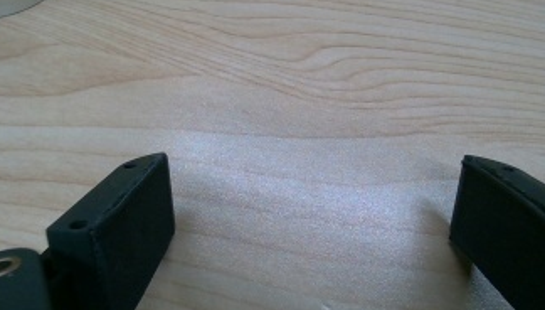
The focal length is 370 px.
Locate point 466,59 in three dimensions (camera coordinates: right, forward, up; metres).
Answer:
(0.088, 0.163, 0.043)

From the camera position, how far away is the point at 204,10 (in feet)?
0.584

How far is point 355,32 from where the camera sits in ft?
0.559

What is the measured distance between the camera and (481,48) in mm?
165

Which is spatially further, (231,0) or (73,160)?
(231,0)

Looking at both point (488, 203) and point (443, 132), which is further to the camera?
point (443, 132)

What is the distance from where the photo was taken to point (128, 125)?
15.3cm

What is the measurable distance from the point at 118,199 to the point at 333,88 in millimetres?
109

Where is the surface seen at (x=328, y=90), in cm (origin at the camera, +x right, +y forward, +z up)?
(2.4, 15.8, 2.8)

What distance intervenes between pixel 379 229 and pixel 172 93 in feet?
0.334

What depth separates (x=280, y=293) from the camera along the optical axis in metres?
0.124

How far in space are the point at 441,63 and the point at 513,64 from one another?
0.033 m

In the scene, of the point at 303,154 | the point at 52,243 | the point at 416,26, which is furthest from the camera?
the point at 416,26

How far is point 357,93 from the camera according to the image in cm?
15.7

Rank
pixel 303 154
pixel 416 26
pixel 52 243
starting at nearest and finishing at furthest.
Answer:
pixel 52 243
pixel 303 154
pixel 416 26

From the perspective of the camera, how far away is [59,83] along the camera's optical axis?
0.163 meters

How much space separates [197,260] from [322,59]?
10.0 centimetres

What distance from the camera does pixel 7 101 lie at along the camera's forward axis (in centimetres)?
15.9

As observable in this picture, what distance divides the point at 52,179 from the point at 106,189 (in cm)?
8.3

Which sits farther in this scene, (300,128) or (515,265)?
(300,128)

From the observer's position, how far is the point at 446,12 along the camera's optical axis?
0.174 meters

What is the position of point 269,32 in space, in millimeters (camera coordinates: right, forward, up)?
(-1, 171, 57)
